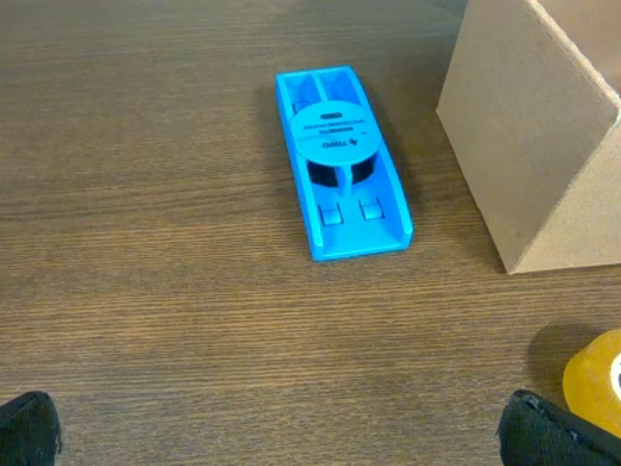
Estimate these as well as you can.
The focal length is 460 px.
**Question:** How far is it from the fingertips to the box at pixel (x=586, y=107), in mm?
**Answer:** 158 millimeters

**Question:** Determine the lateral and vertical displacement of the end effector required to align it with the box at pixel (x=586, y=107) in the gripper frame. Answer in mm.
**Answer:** 111 millimeters to the right and 48 millimeters up

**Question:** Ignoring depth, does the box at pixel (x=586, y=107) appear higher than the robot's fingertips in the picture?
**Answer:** yes

